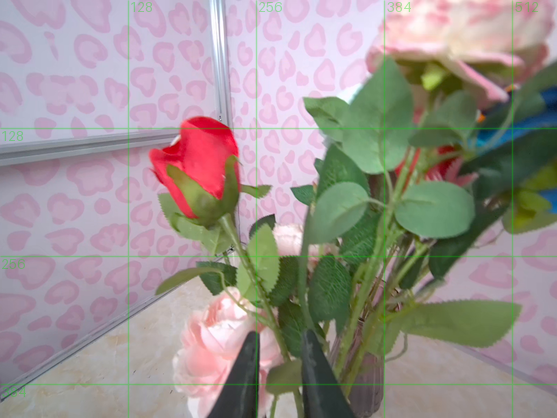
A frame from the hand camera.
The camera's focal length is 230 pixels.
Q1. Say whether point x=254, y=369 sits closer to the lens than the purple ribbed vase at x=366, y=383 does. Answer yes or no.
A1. Yes

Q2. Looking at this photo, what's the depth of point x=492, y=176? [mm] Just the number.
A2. 121

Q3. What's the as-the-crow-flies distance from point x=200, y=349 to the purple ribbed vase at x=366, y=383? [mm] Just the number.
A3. 348

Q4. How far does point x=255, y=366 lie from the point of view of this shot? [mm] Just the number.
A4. 74

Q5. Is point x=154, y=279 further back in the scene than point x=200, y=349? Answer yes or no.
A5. Yes

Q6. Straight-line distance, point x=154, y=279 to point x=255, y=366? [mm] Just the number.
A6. 749

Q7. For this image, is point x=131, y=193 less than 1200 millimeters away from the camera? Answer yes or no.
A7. Yes

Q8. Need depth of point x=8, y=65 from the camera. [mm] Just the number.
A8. 401

